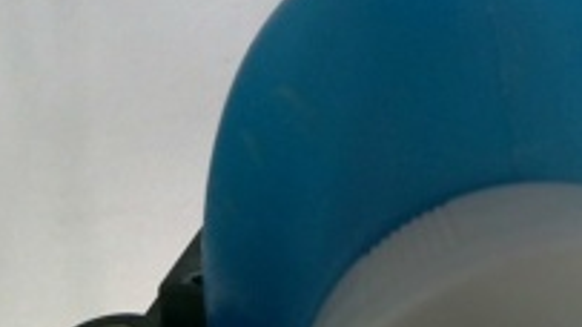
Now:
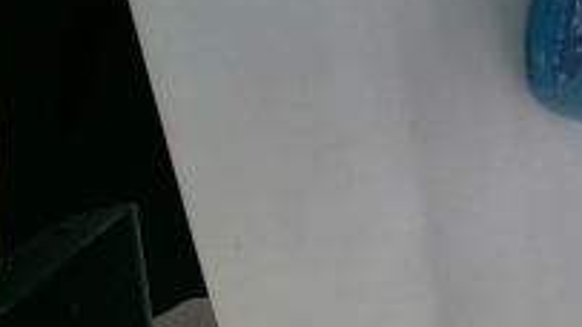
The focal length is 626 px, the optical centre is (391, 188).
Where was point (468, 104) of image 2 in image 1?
hidden
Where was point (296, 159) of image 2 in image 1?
[40, 221]
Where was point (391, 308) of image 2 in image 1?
out of view
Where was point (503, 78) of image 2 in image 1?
hidden
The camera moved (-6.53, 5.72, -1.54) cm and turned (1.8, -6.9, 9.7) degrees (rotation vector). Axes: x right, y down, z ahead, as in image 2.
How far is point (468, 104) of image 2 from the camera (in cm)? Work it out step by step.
In image 1: hidden, so can't triangulate
Depth by eye: about 28.6 cm
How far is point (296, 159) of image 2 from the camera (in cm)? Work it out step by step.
In image 1: (40, 221)
Lens distortion: small
Corrected for the turn = (40, 221) rotated by (-1.8, 6.9, -9.7) degrees = (143, 288)
Disparity in x = 143 - 296 = -153 px
Pixels from centre = 143 - 391 = -248 px
Depth = (focal length * move right - pixels from centre * move ahead) / disparity = (626 * (-6.53) - (-248) * (-1.54)) / (-153) = (-4087.78 - 381.92) / (-153) = -4469.7 / (-153) = 29.2 cm
